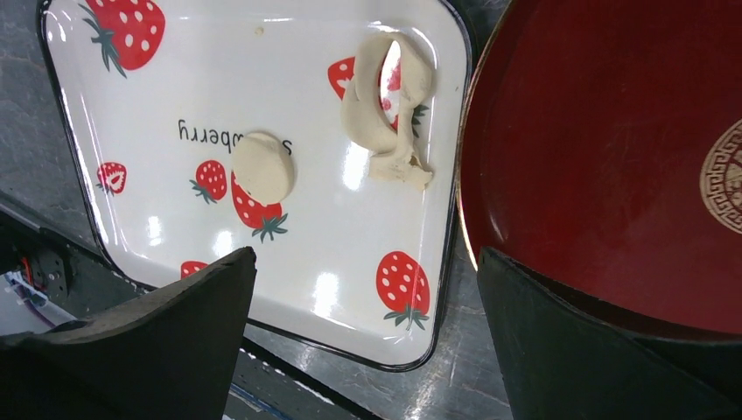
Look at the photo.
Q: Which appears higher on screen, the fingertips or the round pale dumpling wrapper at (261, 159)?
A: the round pale dumpling wrapper at (261, 159)
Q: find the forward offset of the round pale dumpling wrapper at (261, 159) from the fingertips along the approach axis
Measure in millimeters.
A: roughly 123mm
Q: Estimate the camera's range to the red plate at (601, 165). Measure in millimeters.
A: roughly 202mm
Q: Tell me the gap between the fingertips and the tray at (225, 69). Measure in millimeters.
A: roughly 195mm
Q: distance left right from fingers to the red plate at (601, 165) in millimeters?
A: 126mm to the right
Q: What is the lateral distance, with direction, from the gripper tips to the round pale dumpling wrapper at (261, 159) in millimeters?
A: 78mm to the left
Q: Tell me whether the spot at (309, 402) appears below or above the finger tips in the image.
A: below
